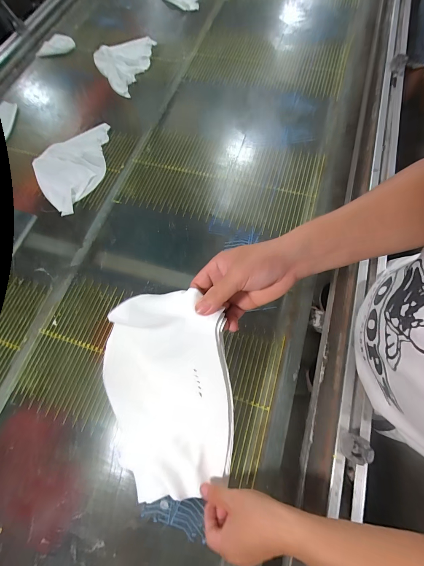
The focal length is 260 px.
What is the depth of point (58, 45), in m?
0.967
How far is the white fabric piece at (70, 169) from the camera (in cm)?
72.6
